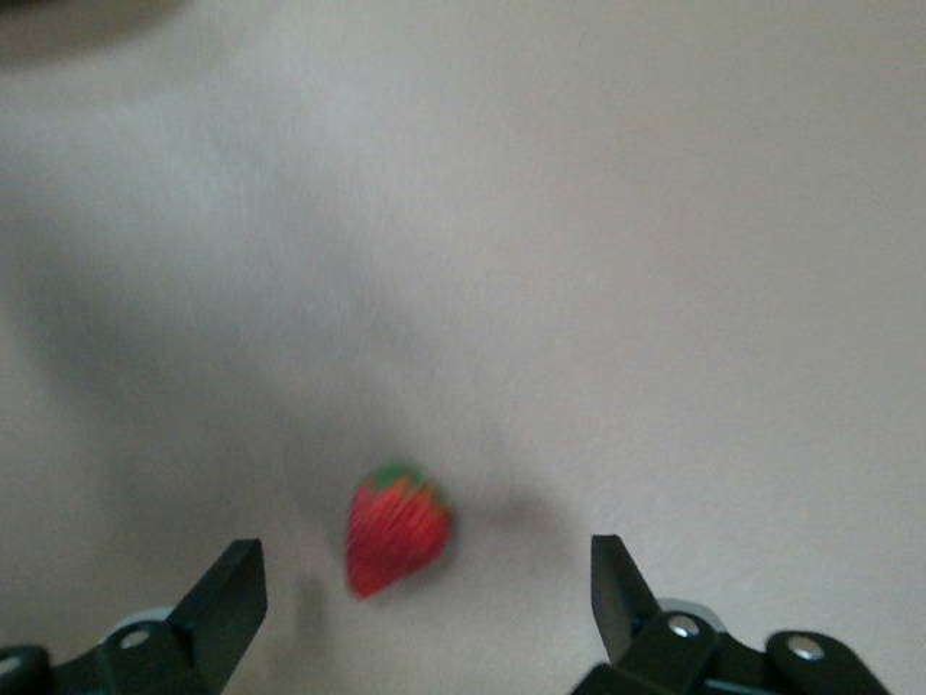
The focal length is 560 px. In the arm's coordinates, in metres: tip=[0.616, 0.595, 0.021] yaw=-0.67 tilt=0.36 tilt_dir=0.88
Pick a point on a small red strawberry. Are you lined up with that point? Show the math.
Small red strawberry: at (398, 527)
Where the gripper would land: (431, 549)
Offset right in the picture ≈ -0.010 m
Offset up in the picture ≈ 0.008 m
Picture right, in the arm's axes = (cos(yaw), sin(yaw)) = (cos(-0.67), sin(-0.67)) = (0.784, -0.621)
Picture up, in the arm's axes = (-sin(yaw), cos(yaw)) = (0.621, 0.784)
Move = offset right × picture right + offset up × picture up = -0.010 × (0.784, -0.621) + 0.008 × (0.621, 0.784) = (-0.003, 0.012) m
New position = tip + move = (0.616, 0.595) + (-0.003, 0.012) = (0.613, 0.607) m
Length of the move = √((-0.003)² + 0.012²) = 0.012 m
Lined up (within 0.02 m)? 0.012 < 0.02, so yes
